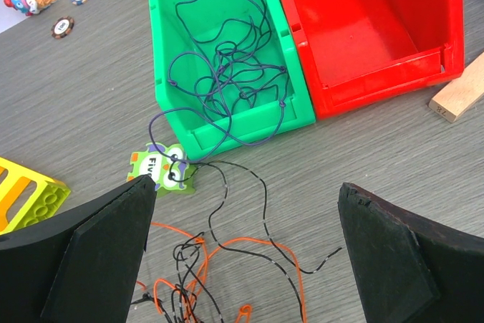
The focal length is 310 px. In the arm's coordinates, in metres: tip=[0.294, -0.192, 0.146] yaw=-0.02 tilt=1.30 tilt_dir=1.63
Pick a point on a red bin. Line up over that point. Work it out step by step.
Red bin: pixel (378, 27)
Where the gripper would land: (291, 232)
Gap right in the picture: about 0.101 m
Gap up in the picture: about 0.195 m
Picture right, in the arm's axes = (cos(yaw), sin(yaw)) = (cos(-0.02), sin(-0.02)) = (1.000, -0.020)
Picture up, in the arm's axes = (-sin(yaw), cos(yaw)) = (0.020, 1.000)
Move = gap right * picture right + gap up * picture up = 0.101 * (1.000, -0.020) + 0.195 * (0.020, 1.000) = (0.105, 0.193) m
Goal = tip + move = (0.294, -0.192) + (0.105, 0.193) = (0.399, 0.001) m
Distance to move = sqrt(0.105^2 + 0.193^2) = 0.220 m
Lined up to begin with (within 0.02 m)? 0.220 >= 0.02, so no
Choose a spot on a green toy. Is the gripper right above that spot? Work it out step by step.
Green toy: pixel (150, 163)
Where the gripper would land: (291, 232)
Gap right in the picture: about -0.134 m
Gap up in the picture: about 0.071 m
Picture right, in the arm's axes = (cos(yaw), sin(yaw)) = (cos(-0.02), sin(-0.02)) = (1.000, -0.020)
Picture up, in the arm's axes = (-sin(yaw), cos(yaw)) = (0.020, 1.000)
Move = gap right * picture right + gap up * picture up = -0.134 * (1.000, -0.020) + 0.071 * (0.020, 1.000) = (-0.133, 0.074) m
Goal = tip + move = (0.294, -0.192) + (-0.133, 0.074) = (0.161, -0.118) m
Distance to move = sqrt((-0.133)^2 + 0.074^2) = 0.152 m
Lined up (within 0.02 m)? 0.152 >= 0.02, so no
